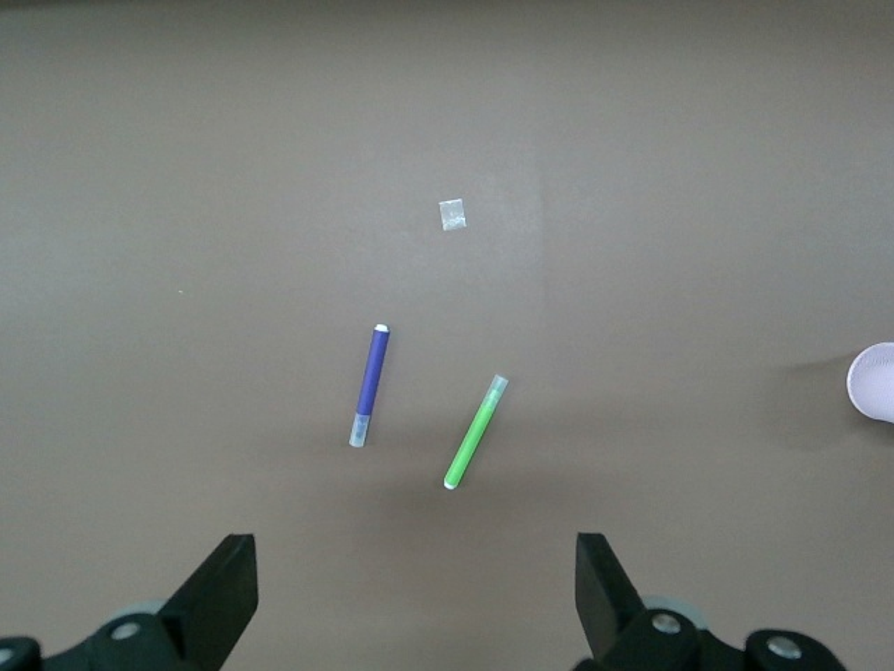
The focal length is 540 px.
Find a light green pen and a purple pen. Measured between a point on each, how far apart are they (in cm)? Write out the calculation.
Light green pen: at (475, 432), depth ~ 56.8 cm
Purple pen: at (369, 386), depth ~ 57.2 cm
Difference across the image ~ 12.2 cm
Depth difference = 57.2 - 56.8 = 0.4 cm
Distance = sqrt(difference across the image**2 + depth difference**2) = sqrt(12.2**2 + 0.4**2) = 12.2 cm
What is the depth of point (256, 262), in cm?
57.5
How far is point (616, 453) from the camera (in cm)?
57.4
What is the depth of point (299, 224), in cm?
57.0
